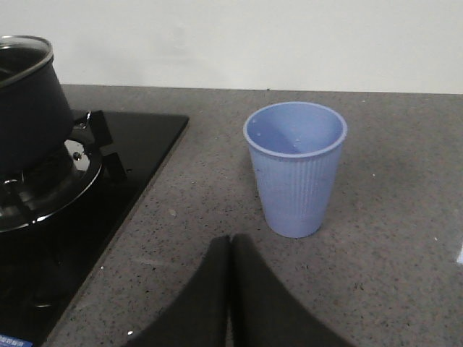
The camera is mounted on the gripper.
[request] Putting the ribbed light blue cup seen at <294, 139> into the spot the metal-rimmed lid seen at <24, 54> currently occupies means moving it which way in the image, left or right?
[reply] Left
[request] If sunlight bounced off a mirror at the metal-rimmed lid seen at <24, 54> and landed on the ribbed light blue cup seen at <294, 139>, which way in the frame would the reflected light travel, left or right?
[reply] Right
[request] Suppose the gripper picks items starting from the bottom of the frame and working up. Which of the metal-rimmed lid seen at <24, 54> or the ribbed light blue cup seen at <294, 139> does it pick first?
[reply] The ribbed light blue cup
